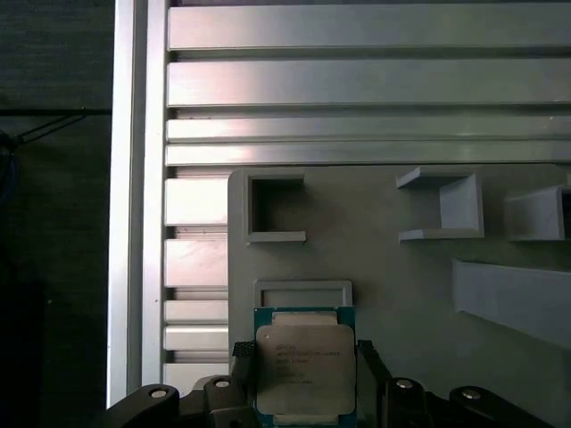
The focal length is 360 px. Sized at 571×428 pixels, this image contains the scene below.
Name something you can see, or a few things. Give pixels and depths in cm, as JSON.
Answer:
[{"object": "grey holder plate", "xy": [392, 285], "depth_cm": 22.1}, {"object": "cpu", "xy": [306, 367], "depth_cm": 15.1}]

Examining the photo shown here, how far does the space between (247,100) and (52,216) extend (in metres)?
1.093

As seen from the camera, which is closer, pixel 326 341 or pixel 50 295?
pixel 326 341

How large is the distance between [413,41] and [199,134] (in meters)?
0.158

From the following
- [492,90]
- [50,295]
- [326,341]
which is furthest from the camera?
[50,295]

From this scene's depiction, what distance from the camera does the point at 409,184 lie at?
0.691ft

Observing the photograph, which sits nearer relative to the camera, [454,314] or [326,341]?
[326,341]

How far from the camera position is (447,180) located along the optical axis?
20.1 centimetres

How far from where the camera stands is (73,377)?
1042mm

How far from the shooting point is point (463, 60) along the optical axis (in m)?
0.236

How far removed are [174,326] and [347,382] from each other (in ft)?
0.413

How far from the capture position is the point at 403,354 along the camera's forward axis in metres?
0.218

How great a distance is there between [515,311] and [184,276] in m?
0.185

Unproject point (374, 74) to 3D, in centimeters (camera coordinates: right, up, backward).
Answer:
(6.1, 9.6, -23.7)

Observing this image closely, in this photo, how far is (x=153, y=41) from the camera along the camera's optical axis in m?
0.240

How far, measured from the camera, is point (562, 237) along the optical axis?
18.4cm

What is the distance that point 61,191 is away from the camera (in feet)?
3.574

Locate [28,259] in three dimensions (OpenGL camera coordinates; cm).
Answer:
(-78.0, -12.6, -106.9)
